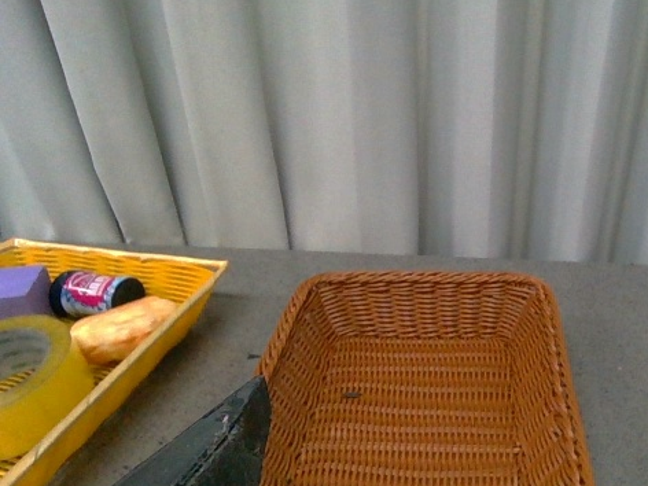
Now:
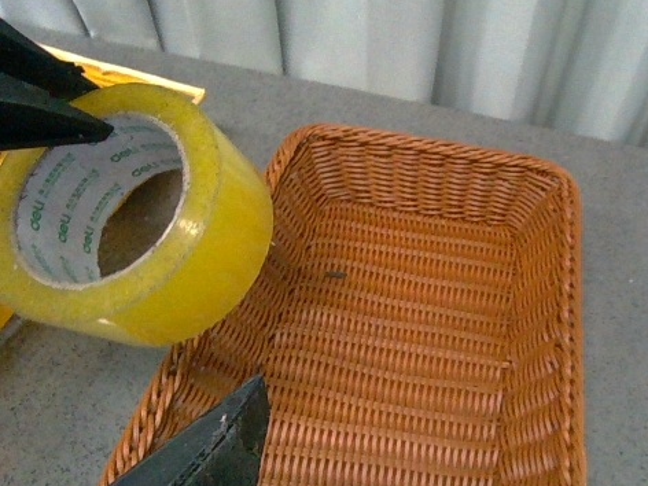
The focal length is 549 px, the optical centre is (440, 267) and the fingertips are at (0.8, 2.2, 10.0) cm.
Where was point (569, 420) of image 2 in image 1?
[578, 473]
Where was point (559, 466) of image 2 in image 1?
out of view
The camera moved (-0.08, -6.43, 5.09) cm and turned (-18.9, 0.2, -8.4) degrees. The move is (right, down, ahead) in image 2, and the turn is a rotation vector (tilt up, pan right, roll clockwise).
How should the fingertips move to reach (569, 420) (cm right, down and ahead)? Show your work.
In image 1: (578, 473)
Lens distortion: small
Corrected for the turn = (578, 473) rotated by (18.9, -0.2, 8.4) degrees = (550, 300)
Parallax in y = 300 − 420 = -120 px
Pixels from centre = 300 − 267 = 33 px
Depth = (focal length × move down − pixels from centre × move ahead) / parallax = (549 × (-6.43) − 33 × 5.09) / (-120) = (-3530.07 − 167.97) / (-120) = -3698.04 / (-120) = 30.8 cm
Right of the camera = (x − centre x) × depth / focal length = (569 − 440) × 30.8 / 549 = 7.2 cm
Down from the camera = (y − centre y) × depth / focal length = (420 − 267) × 30.8 / 549 = 8.6 cm
Offset = (right, down, depth) − fingertips = (7.2, 8.6, 30.8) − (0.8, 2.2, 10.0) = (6.4, 6.4, 20.8) cm
Between the fingers? no
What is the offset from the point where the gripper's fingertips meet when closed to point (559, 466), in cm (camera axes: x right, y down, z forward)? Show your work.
In image 1: out of view, so can't triangulate
Depth by eye ≈ 29.8 cm
Right of the camera = (x − centre x) × depth / focal length = (559 − 440) × 29.8 / 549 = 6.5 cm
Down from the camera = (y − centre y) × depth / focal length = (466 − 267) × 29.8 / 549 = 10.8 cm
Offset = (right, down, depth) − fingertips = (6.5, 10.8, 29.8) − (0.8, 2.2, 10.0) = (5.7, 8.6, 19.8) cm
Between the fingers? no
